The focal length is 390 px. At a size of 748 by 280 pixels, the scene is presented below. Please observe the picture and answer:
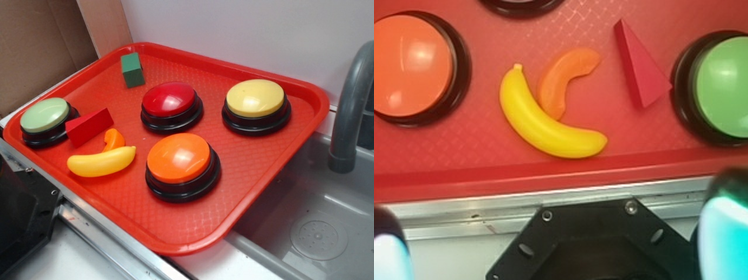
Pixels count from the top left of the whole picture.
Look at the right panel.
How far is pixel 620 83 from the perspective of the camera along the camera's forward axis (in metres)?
0.29

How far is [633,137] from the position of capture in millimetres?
295

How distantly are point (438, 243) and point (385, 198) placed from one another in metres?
0.05

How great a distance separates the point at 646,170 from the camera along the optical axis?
287 millimetres

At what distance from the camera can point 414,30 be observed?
259mm

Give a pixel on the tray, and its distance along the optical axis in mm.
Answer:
(557, 172), 290 mm

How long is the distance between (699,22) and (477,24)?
17.1cm

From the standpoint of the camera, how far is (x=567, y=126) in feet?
0.94

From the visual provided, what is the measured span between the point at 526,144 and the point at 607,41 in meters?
0.10

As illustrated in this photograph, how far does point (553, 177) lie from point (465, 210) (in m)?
0.07

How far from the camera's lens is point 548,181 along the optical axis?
288 mm

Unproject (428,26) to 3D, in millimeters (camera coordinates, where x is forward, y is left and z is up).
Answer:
(260, 91, 77)

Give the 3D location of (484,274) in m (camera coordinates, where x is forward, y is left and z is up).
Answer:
(0.298, 0.056, -0.100)

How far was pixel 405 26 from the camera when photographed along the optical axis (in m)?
0.26

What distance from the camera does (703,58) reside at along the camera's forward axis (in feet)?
0.87
